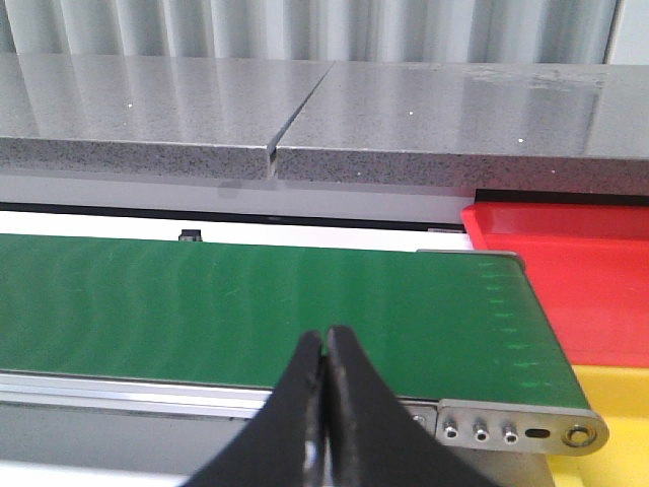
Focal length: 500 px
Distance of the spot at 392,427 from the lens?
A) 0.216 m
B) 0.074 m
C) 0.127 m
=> B) 0.074 m
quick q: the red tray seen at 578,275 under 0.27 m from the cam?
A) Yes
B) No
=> B) No
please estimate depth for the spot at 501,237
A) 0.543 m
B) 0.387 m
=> A) 0.543 m
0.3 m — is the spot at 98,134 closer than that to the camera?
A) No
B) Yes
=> A) No
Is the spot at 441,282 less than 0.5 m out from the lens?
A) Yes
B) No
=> A) Yes
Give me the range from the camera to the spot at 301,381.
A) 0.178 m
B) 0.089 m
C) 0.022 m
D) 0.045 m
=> B) 0.089 m
